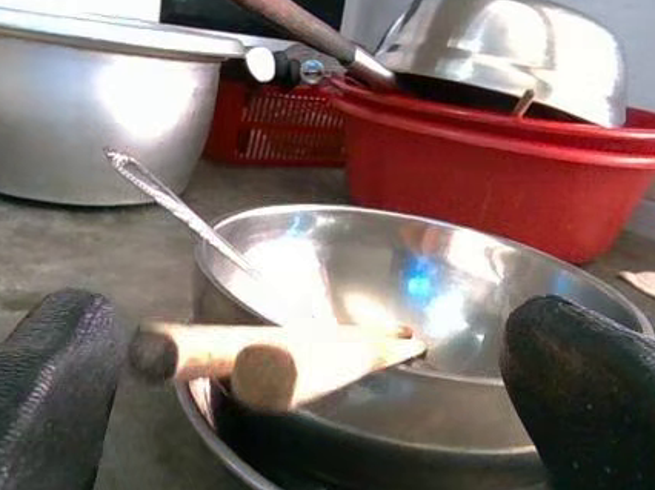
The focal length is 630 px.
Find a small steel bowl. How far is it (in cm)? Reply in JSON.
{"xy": [503, 42], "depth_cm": 42.5}
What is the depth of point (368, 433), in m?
0.161
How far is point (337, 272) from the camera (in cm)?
25.7
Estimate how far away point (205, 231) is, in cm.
21.0
